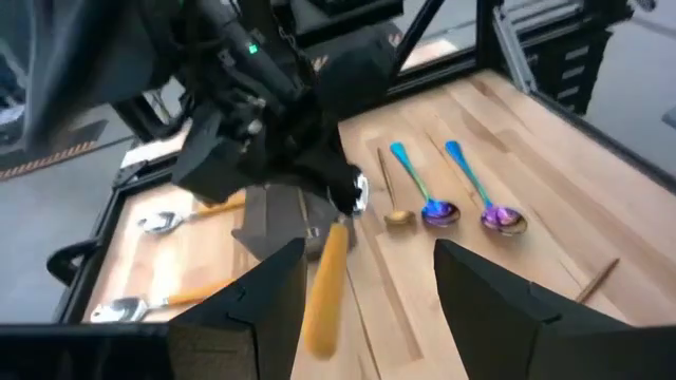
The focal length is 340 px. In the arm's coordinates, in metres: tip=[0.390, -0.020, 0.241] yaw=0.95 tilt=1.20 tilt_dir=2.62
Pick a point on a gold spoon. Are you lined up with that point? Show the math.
Gold spoon: pixel (399, 216)
Spot straight below the gripper: below the image
Error right in the image ≈ 0.003 m
Error up in the image ≈ 0.232 m
Image right, in the arm's axes = (cos(yaw), sin(yaw)) = (cos(0.95), sin(0.95)) = (0.582, 0.813)
Image up, in the arm's axes = (-sin(yaw), cos(yaw)) = (-0.813, 0.582)
Move = error right * image right + error up * image up = 0.003 * (0.582, 0.813) + 0.232 * (-0.813, 0.582) = (-0.187, 0.137) m
New position = tip + move = (0.390, -0.020) + (-0.187, 0.137) = (0.203, 0.117) m
Length of the move = sqrt((-0.187)^2 + 0.137^2) = 0.232 m
Lined up (within 0.02 m)? 0.232 >= 0.02, so no
